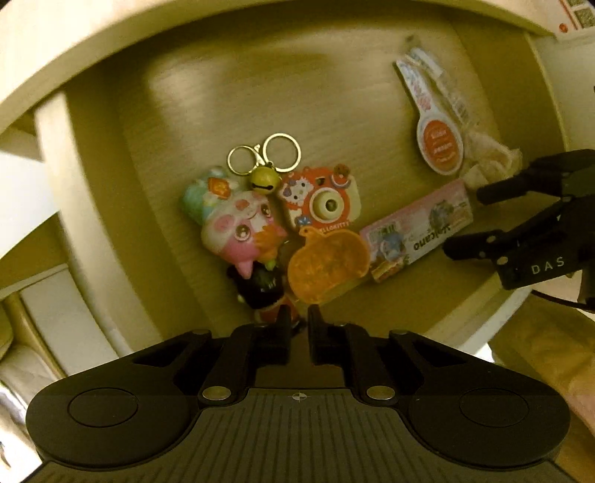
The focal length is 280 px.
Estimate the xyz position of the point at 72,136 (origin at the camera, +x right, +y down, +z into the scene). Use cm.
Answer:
(-9.1, -4.3, 7.8)

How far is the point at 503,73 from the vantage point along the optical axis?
21.6 centimetres

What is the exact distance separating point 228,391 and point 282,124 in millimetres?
189

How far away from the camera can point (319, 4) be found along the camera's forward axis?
0.624ft

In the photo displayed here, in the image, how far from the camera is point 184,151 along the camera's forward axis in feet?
0.592

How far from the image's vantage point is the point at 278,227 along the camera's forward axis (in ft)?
0.609

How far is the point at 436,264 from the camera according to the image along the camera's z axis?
0.227 meters

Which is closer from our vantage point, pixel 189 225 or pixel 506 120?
pixel 189 225

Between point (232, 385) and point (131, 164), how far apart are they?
0.555 ft

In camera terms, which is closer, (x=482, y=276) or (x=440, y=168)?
(x=482, y=276)

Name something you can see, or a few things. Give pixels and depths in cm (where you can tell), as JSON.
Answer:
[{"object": "light upright board", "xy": [74, 207], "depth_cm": 8.3}, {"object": "pale beige worktop", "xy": [74, 48]}, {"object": "code label", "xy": [580, 14]}, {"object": "keychain toys", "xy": [260, 207], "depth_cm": 17.6}]

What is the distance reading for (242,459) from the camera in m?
0.039

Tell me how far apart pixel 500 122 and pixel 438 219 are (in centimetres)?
18.0

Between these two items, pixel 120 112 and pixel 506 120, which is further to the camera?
pixel 506 120

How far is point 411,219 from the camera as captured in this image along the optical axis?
0.767ft

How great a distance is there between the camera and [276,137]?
0.655ft

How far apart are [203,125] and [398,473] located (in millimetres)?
213

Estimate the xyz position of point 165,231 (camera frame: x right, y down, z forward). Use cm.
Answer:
(-9.7, -0.9, 18.5)
